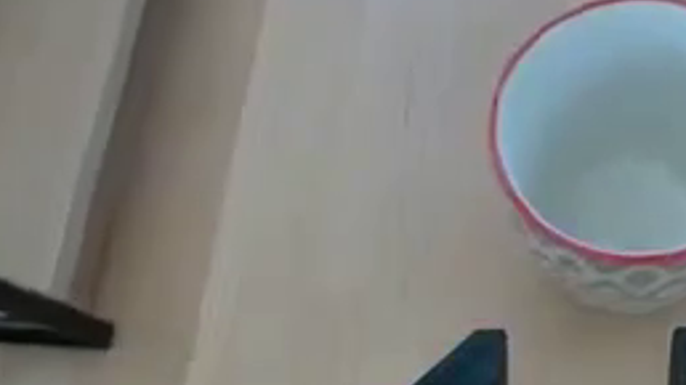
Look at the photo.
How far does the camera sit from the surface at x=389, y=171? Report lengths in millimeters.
365
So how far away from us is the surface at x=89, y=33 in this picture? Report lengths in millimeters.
379
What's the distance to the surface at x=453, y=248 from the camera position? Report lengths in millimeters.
345
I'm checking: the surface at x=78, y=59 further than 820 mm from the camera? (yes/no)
No
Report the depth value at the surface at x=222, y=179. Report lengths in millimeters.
385
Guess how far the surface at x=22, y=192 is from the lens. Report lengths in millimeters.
358
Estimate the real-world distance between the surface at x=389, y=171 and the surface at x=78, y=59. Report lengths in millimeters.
133
